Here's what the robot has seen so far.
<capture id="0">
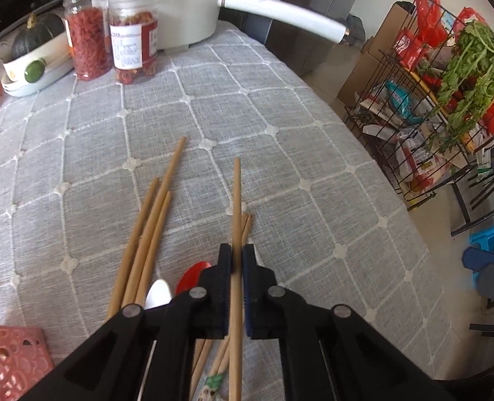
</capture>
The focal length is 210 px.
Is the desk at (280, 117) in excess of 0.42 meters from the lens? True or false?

false

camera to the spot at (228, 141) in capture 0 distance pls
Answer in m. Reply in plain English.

The estimated depth of the spot at (228, 141) in capture 0 from the camera is 0.198 meters.

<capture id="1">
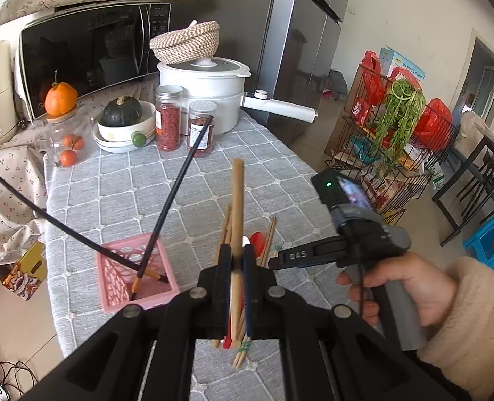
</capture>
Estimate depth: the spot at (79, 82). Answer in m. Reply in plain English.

The spot at (79, 82) lies at roughly 0.349 meters from the camera.

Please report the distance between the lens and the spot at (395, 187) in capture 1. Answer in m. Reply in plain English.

The camera sees the spot at (395, 187) in capture 1 at a depth of 0.512 meters.

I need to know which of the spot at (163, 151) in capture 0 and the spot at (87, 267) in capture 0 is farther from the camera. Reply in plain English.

Of the spot at (163, 151) in capture 0 and the spot at (87, 267) in capture 0, the one sitting further away is the spot at (163, 151) in capture 0.

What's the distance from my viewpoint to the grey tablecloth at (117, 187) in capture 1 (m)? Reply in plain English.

The grey tablecloth at (117, 187) in capture 1 sits 0.357 meters from the camera.

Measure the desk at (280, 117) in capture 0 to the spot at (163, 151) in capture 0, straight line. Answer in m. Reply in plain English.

Between the desk at (280, 117) in capture 0 and the spot at (163, 151) in capture 0, the distance is 0.135 meters.

